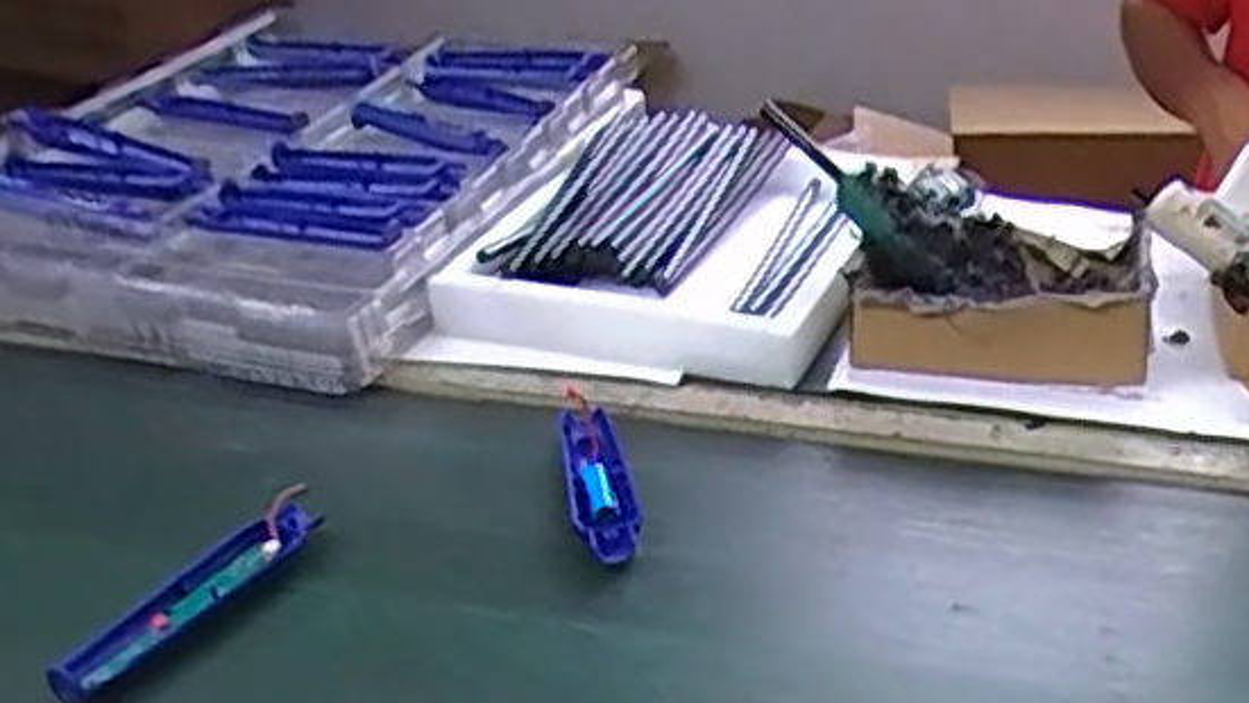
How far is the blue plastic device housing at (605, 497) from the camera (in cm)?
83.9
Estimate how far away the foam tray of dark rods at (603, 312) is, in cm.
111.5
